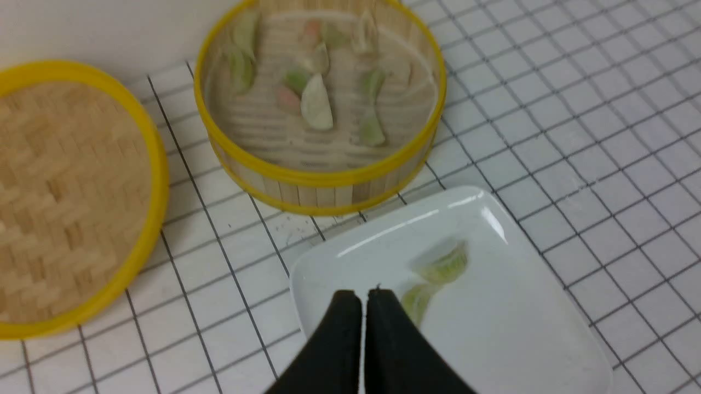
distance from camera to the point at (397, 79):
56 cm
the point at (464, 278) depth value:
48 cm
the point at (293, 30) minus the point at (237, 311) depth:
12 cm
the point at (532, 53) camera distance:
63 cm
